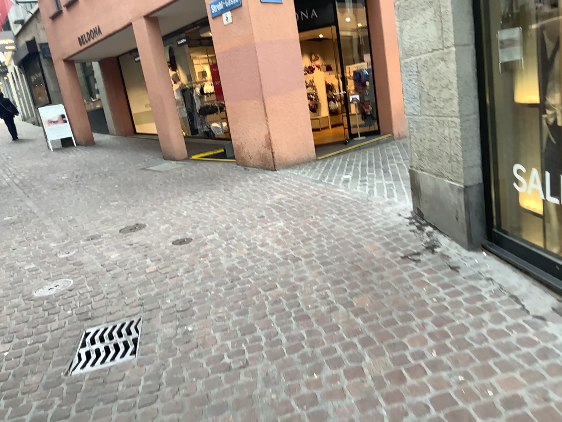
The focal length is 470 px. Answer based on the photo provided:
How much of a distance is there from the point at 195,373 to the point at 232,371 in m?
0.20

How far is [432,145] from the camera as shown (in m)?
3.46

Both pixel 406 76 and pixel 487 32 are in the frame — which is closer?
pixel 487 32

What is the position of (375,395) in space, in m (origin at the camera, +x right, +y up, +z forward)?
(0.43, -0.79, 2.01)

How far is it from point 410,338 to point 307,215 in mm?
2297

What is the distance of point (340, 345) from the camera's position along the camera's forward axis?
7.91ft

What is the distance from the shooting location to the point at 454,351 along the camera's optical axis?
2.20m

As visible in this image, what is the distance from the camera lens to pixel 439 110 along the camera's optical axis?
327cm

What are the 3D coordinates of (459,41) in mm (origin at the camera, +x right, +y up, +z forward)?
(1136, 1052, 2898)

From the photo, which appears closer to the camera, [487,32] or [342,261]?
[487,32]

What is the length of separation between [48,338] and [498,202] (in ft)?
10.2

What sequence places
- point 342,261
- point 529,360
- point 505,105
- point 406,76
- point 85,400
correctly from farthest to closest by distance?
1. point 406,76
2. point 342,261
3. point 505,105
4. point 85,400
5. point 529,360

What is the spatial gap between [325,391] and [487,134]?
201 cm

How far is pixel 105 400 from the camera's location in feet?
7.52

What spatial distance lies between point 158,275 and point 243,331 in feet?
4.28

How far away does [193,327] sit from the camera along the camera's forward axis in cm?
285

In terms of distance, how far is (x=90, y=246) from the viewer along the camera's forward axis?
4.70 metres

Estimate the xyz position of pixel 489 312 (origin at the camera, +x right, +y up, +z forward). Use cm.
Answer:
(113, -53, 247)

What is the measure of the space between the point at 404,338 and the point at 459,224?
49.3 inches

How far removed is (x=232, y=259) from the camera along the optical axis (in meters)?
3.80

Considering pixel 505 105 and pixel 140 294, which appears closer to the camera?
pixel 505 105

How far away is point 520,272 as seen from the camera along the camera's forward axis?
2791mm

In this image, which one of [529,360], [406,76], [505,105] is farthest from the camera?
[406,76]
